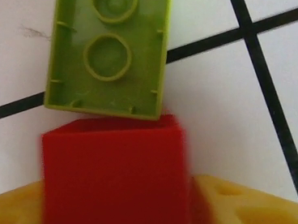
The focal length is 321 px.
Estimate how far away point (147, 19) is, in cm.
9.4
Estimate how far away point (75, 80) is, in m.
0.096
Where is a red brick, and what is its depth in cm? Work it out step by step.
Position in the image: (115, 190)
Edges: (44, 192), (189, 190)
Apparent span = √((189 - 44)² + (192 - 190)²) = 145 px
Real span ≈ 3.2 cm
Distance = focal length × real span / apparent span = 321 × 3.2 / 145 = 7.1 cm
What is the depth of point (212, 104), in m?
0.096
